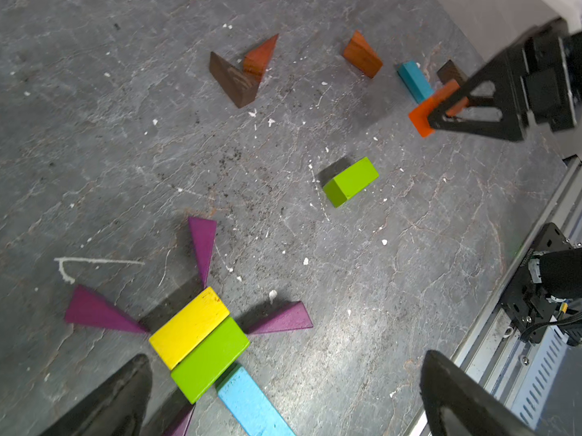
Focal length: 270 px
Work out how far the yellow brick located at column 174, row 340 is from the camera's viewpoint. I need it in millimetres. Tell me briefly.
Around 218 mm.
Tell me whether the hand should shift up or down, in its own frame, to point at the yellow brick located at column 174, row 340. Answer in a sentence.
You'd move down.
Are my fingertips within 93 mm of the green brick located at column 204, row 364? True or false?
False
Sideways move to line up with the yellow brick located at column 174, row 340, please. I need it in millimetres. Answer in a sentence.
I'd say 90 mm left.
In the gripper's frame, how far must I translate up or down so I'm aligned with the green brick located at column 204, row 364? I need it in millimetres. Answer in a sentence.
Move the gripper 110 mm down.
